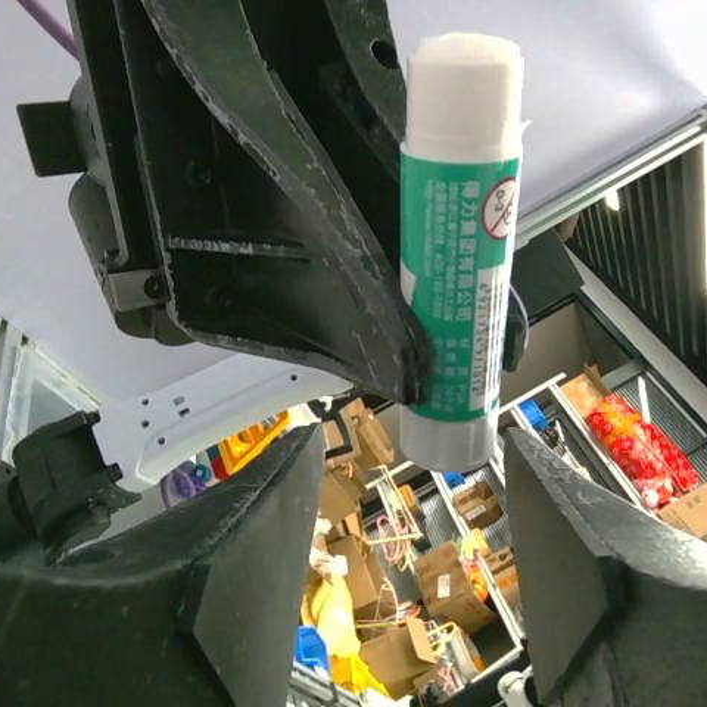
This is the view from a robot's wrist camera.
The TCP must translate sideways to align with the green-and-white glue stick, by 9 mm right.
